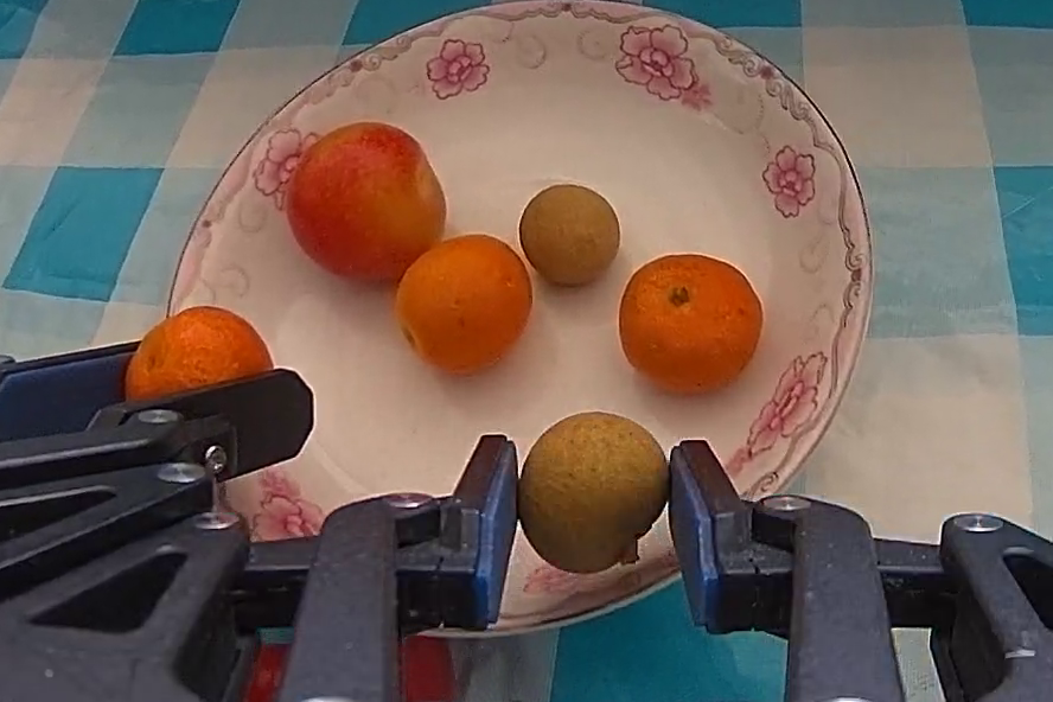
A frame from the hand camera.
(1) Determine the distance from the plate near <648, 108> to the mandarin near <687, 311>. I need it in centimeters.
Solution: 8.0 cm
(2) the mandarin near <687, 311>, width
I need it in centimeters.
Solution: 3.3 cm
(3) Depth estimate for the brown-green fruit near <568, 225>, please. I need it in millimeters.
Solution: 224 mm
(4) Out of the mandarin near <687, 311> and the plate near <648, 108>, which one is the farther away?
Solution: The plate
